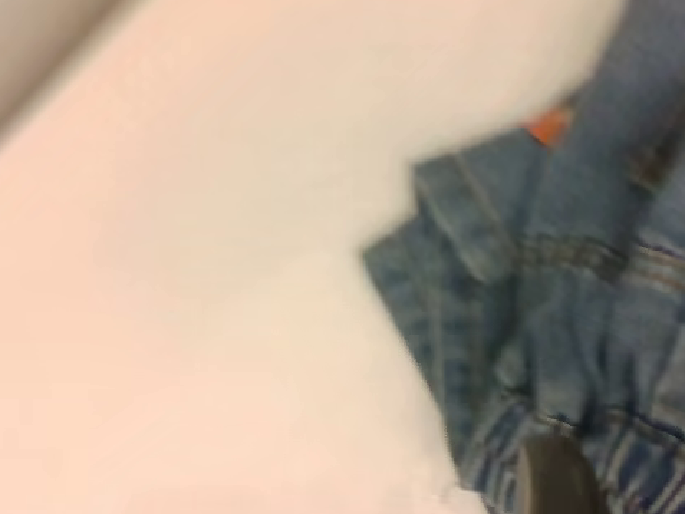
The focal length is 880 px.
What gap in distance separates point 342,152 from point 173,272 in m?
0.090

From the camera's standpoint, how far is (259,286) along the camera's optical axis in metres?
0.367

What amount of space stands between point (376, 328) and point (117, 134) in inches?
5.81

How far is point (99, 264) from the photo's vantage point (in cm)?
39.3

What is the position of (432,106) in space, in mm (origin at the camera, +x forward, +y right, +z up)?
(349, 36, 59)

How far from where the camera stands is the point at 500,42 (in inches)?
13.50

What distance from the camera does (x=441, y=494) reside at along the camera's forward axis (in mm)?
331

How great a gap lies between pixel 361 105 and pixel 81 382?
172 mm

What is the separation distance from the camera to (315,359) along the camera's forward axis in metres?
0.356

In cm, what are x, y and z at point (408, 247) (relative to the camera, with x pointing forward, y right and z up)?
(34.6, 2.6, 0.4)

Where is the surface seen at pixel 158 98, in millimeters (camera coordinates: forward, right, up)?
(391, -80, 69)

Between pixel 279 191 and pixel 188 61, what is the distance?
0.072 m

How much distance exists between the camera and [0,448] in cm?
40.2

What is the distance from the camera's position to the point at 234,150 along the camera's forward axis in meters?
0.376

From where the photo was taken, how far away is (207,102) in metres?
0.382

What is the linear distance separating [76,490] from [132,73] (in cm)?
18.5

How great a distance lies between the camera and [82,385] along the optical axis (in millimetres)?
390

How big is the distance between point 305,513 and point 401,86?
0.175 m
